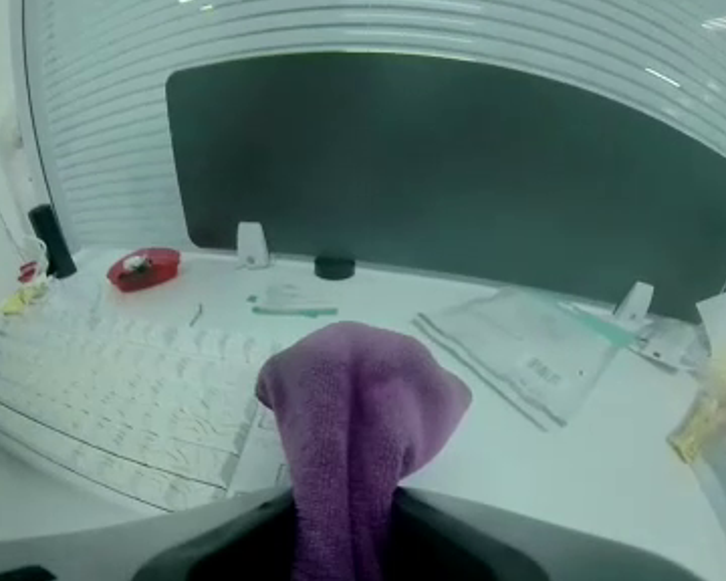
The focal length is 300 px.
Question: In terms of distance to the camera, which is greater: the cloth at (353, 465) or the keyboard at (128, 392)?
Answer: keyboard

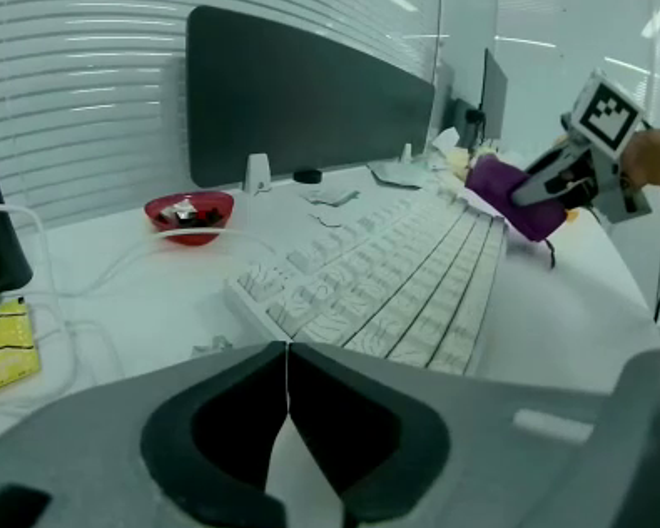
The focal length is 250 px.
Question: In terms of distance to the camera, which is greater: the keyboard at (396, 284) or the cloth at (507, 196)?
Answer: cloth

